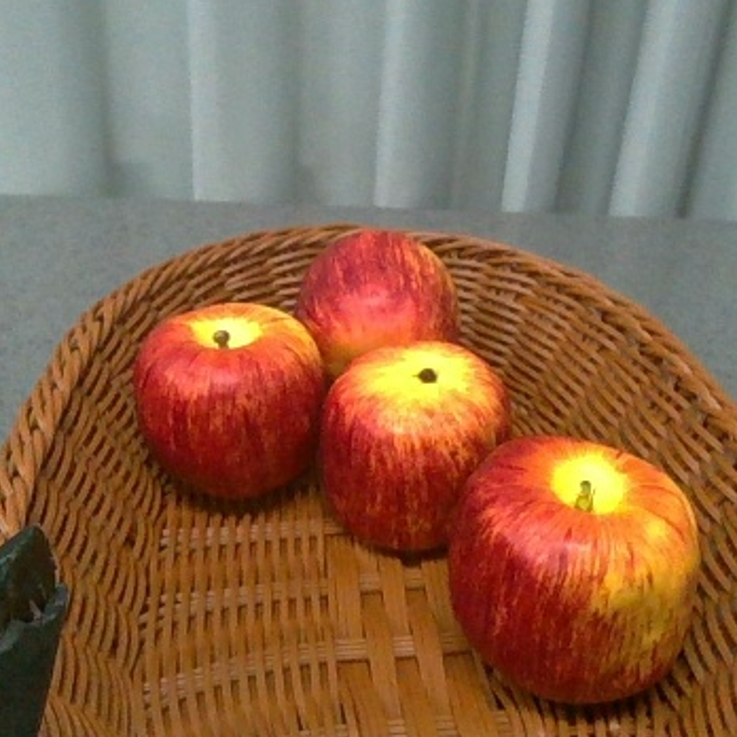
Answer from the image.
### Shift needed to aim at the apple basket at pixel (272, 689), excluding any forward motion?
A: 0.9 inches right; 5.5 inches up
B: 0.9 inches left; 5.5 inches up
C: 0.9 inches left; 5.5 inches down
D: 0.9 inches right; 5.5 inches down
C

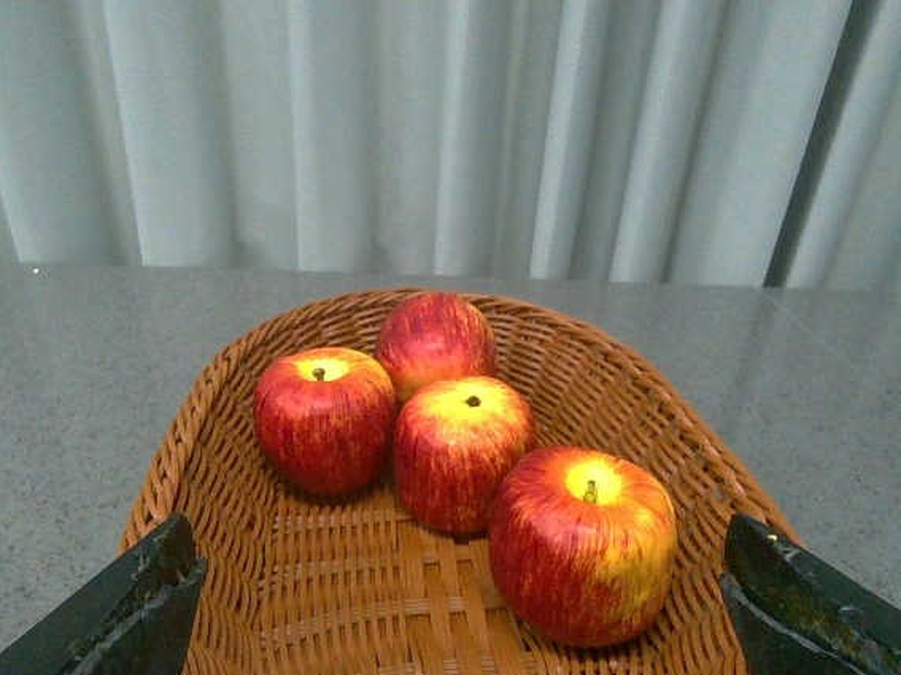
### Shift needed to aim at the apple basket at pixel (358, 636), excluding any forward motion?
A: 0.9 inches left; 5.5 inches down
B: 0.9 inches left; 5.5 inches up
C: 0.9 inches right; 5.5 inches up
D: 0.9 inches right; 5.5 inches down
A

